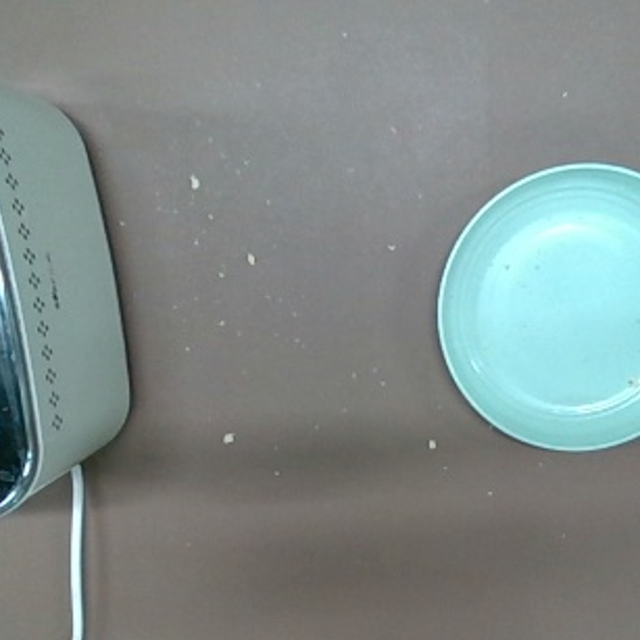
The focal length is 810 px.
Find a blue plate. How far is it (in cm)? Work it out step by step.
Pixel: (582, 286)
Endpoints: (581, 165), (581, 449)
Apparent size = 449 − 165 = 284 px
True size ≈ 19.7 cm
Distance from the camera = focal length × true size / apparent size = 810 × 19.7 / 284 = 56.2 cm
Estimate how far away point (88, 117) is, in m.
0.555
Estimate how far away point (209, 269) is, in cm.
57.5
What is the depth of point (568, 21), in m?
0.539
